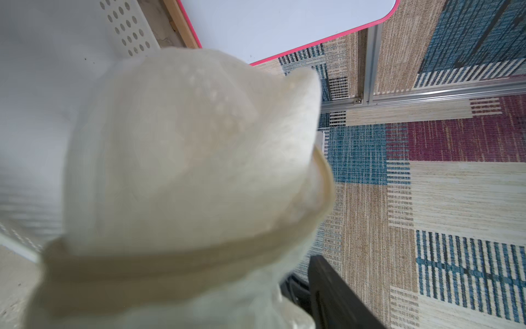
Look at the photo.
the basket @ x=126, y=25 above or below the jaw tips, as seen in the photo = above
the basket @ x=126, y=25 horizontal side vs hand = left
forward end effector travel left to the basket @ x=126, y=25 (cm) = 22.3
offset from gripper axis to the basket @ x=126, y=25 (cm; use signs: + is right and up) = -16.5, 12.6
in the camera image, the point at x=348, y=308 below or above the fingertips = below
